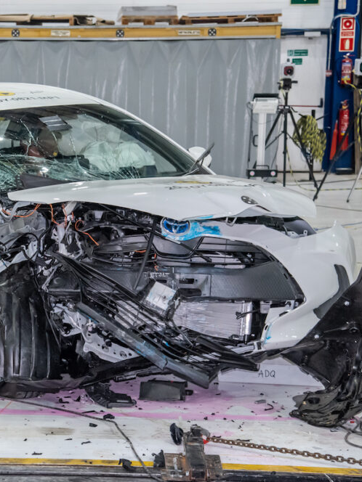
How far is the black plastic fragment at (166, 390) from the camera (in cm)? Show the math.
Endpoints: (139, 391), (187, 393)
Real size ~ 24.5 cm
Apparent size = sqrt((187 - 139)**2 + (393 - 391)**2) = 48 px
Focal length ~ 800 px
Depth = focal length * real size / apparent size = 800 * 24.5 / 48 = 408.3 cm
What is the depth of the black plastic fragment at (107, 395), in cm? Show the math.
Endpoints: (88, 386), (129, 407)
Real size ~ 23.0 cm
Apparent size = sqrt((129 - 88)**2 + (407 - 386)**2) = 46 px
Depth = focal length * real size / apparent size = 800 * 23.0 / 46 = 400.0 cm
